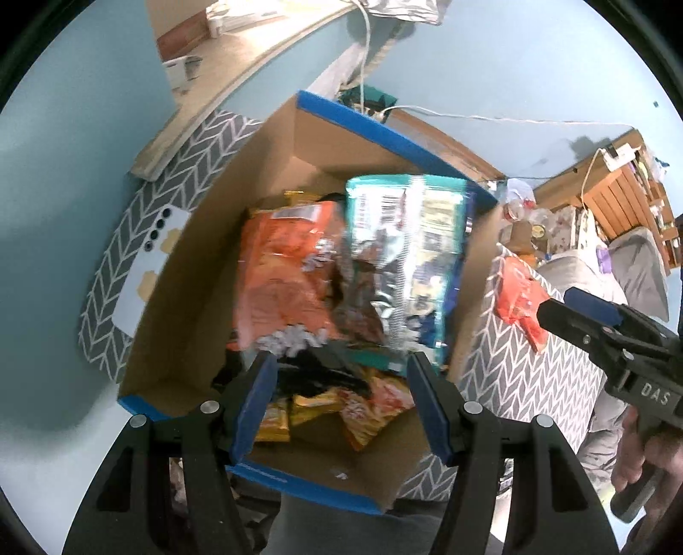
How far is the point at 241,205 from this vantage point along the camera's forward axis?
0.253 meters

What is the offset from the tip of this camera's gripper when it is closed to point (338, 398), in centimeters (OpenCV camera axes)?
(-0.1, 6.4, 8.7)

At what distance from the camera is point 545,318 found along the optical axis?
10.3 cm

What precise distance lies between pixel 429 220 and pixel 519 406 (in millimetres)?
368

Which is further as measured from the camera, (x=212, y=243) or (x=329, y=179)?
(x=329, y=179)

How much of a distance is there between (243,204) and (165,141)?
17.2cm

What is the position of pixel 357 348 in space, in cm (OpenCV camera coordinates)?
(1.5, 5.1, 21.7)

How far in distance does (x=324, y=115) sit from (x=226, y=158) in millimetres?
160

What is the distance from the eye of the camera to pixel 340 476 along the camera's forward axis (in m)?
0.192

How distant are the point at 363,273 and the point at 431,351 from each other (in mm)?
84

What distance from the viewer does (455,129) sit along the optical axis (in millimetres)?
1105

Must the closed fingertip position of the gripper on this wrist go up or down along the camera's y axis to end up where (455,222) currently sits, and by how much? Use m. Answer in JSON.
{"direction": "up", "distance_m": 0.084}

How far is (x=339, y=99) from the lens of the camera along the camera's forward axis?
100.6 centimetres

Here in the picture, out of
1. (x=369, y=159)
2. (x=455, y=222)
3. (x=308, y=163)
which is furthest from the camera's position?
(x=308, y=163)

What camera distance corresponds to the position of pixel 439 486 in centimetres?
28.5

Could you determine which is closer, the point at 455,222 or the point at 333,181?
the point at 455,222

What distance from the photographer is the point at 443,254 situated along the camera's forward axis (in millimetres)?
186

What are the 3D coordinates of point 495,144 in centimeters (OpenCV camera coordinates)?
(82.1, -75.8, 105.1)

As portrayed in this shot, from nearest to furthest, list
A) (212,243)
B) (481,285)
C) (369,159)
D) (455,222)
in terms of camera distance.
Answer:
(455,222), (481,285), (212,243), (369,159)

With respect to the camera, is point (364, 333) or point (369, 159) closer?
point (364, 333)

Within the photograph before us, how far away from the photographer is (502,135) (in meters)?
0.978

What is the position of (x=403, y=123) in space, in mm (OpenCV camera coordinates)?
(348, -903, 1209)

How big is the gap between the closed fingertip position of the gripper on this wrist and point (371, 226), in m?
0.112

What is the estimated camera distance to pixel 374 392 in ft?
0.705

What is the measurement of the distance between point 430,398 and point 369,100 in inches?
56.32

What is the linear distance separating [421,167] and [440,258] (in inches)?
4.16

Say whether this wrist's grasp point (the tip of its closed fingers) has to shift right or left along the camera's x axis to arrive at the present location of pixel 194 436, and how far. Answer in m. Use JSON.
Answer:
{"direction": "left", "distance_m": 0.042}
